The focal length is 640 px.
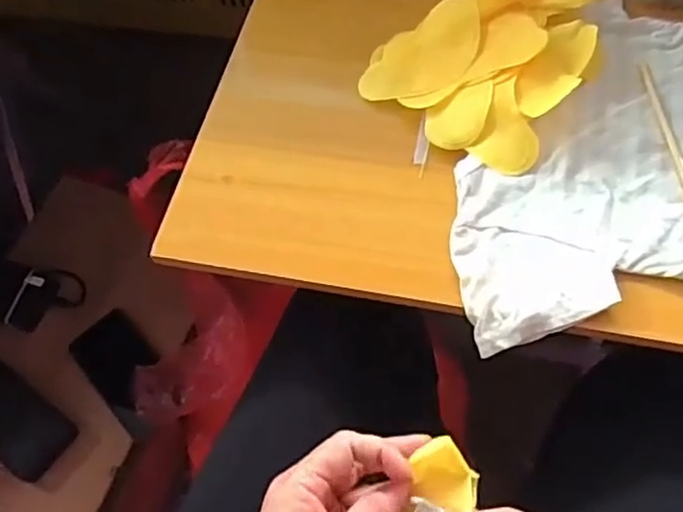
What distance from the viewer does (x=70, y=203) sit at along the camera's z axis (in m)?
0.859

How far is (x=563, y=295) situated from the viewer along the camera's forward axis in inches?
16.74

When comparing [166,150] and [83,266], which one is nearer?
[166,150]

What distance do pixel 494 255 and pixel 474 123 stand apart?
113mm

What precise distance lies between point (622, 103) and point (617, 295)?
178mm

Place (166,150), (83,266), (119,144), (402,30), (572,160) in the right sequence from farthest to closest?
(119,144)
(83,266)
(166,150)
(402,30)
(572,160)

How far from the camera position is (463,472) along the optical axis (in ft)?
1.188

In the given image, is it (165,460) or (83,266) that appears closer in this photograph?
(165,460)

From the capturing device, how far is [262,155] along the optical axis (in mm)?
520

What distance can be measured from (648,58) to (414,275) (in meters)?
0.279

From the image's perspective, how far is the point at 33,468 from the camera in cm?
74.1

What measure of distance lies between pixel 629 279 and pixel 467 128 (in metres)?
0.164

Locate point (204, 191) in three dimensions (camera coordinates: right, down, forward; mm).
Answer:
(-106, -51, 502)

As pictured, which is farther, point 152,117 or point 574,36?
point 152,117

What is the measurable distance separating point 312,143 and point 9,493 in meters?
0.527

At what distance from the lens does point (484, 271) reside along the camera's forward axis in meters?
0.442

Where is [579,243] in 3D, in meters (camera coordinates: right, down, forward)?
(0.166, -0.008, 0.442)

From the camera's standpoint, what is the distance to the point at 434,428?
56.7 centimetres

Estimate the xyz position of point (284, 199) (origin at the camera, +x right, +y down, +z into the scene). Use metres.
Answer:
(-0.044, -0.044, 0.502)

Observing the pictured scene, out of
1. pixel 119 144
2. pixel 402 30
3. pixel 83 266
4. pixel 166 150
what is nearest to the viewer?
pixel 402 30

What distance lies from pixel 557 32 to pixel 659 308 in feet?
0.774

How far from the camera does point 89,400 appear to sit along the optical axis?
0.765 meters

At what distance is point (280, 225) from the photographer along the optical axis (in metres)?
0.491
